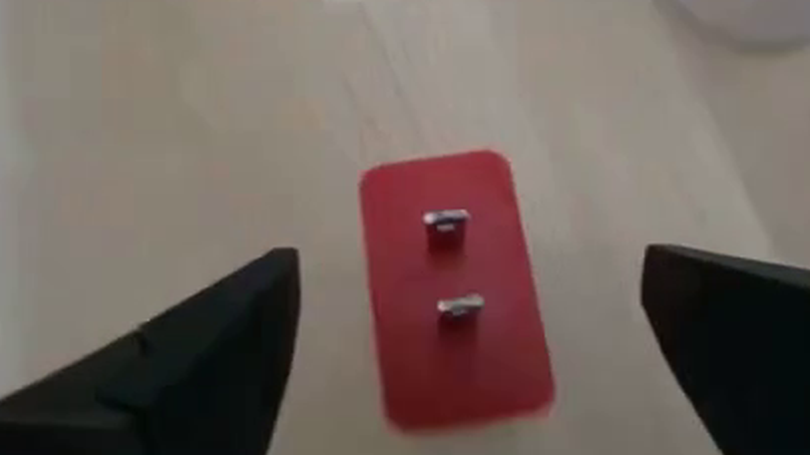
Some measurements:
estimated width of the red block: 2.6 centimeters
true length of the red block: 4.4 centimeters
